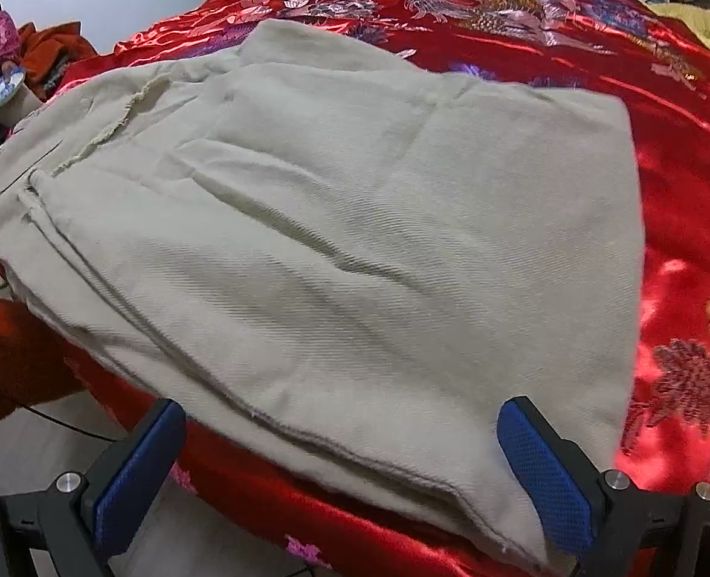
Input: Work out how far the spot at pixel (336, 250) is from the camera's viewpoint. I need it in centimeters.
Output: 12.6
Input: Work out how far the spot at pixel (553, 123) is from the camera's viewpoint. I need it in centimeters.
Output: 14.6
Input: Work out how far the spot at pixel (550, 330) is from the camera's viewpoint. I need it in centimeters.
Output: 10.4
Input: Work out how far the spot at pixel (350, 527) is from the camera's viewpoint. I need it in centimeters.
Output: 9.7
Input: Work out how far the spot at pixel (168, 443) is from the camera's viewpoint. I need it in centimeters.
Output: 8.6
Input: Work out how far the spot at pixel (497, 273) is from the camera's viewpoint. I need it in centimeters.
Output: 11.5
